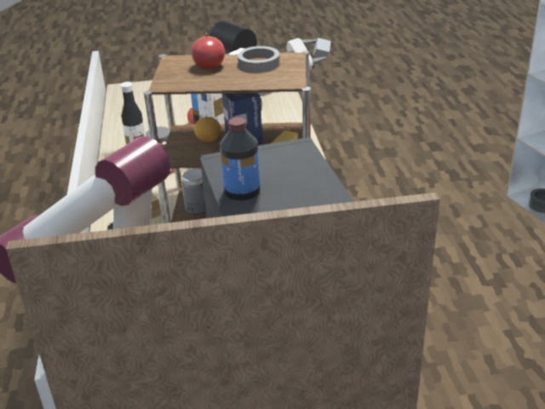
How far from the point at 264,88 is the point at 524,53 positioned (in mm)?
3097

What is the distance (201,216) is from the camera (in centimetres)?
181.7

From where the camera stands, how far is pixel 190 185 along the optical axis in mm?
1774

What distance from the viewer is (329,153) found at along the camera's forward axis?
10.818 feet

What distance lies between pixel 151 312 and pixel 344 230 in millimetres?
346

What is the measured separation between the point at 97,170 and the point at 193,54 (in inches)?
18.21

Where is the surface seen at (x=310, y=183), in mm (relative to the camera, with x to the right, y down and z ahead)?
(73, -40, 1374)

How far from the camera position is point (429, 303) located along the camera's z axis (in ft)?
7.96

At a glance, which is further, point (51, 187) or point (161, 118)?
point (51, 187)

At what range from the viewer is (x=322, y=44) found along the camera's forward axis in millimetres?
2461

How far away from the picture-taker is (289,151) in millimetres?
1482

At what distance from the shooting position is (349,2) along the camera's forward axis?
16.639 feet

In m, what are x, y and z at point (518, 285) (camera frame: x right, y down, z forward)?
(0.860, 0.282, 2.488)

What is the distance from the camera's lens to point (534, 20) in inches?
181.82

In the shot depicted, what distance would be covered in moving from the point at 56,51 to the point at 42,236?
3479mm

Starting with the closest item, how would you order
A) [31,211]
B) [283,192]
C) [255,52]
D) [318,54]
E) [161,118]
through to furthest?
[283,192], [255,52], [161,118], [318,54], [31,211]
